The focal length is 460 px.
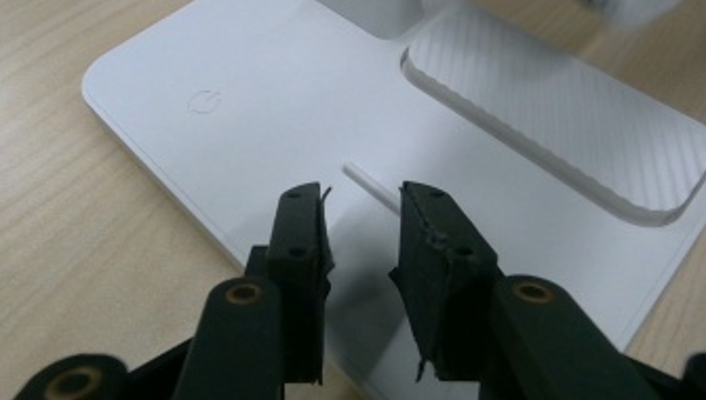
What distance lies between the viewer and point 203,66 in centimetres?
14.6

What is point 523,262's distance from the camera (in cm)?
11.5

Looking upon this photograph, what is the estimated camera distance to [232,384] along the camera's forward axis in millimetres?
50

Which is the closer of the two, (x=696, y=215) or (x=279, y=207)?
(x=279, y=207)

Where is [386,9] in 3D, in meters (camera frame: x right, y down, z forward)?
(0.011, -0.063, 0.149)

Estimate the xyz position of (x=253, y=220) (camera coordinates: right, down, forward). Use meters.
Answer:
(-0.026, 0.005, 0.118)

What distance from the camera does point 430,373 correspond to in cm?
10.2

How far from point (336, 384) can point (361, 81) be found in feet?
0.292

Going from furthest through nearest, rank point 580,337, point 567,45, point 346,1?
point 567,45 → point 346,1 → point 580,337

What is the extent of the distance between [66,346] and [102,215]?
0.038 m

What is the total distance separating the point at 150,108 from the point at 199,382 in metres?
0.108

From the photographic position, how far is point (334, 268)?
0.113 metres

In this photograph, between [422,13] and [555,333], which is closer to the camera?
[555,333]

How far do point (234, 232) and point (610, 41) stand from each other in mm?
166

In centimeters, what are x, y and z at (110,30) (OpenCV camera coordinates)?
(-9.7, -6.8, 17.4)

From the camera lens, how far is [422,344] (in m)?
0.083

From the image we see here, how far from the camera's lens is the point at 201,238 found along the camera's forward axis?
129 millimetres

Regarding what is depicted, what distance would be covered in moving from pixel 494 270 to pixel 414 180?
5.4 cm

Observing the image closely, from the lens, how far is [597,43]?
184mm

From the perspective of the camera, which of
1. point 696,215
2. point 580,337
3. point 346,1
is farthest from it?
point 346,1

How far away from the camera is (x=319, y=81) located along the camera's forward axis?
144 mm

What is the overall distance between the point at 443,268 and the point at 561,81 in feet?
0.311

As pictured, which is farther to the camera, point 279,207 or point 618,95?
point 618,95
